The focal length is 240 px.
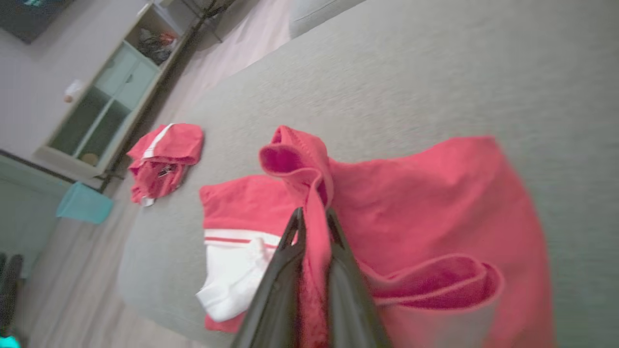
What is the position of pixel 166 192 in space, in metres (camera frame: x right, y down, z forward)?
(-0.242, -0.002, 0.400)

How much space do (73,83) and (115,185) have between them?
83.3 cm

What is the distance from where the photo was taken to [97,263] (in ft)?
4.609

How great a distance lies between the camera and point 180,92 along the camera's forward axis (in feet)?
6.591

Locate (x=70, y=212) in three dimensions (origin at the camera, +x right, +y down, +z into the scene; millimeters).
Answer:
(-1541, 124, 1478)

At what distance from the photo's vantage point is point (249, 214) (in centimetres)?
24.1

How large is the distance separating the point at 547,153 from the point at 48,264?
124.41 inches

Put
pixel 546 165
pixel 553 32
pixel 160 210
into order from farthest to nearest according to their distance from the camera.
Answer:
pixel 160 210 → pixel 553 32 → pixel 546 165

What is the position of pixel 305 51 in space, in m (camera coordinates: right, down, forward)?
(-0.006, -0.213, 0.356)

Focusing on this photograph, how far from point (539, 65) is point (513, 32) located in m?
0.042

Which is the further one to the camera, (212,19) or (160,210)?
(212,19)

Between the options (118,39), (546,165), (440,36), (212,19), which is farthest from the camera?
(212,19)

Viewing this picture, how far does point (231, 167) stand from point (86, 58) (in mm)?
2506

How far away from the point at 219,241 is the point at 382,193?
0.177 metres

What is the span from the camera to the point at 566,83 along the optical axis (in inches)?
5.83

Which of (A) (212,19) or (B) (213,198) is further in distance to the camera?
(A) (212,19)

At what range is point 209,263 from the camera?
0.797 ft

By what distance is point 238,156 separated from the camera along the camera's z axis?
32.8 centimetres

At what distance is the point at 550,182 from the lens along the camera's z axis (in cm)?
13.7

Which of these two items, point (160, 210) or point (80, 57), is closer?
point (160, 210)

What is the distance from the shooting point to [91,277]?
54.37 inches

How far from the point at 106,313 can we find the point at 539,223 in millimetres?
1580

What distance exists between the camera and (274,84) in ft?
1.180
